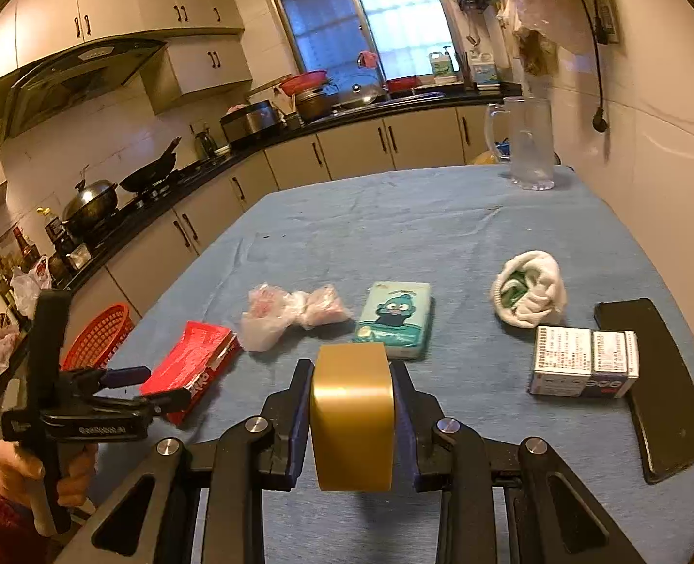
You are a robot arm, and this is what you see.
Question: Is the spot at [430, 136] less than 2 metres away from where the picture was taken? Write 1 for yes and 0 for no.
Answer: 1

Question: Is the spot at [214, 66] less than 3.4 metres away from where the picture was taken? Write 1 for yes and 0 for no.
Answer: 1

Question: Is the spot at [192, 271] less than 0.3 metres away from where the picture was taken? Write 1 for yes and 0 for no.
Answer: 0

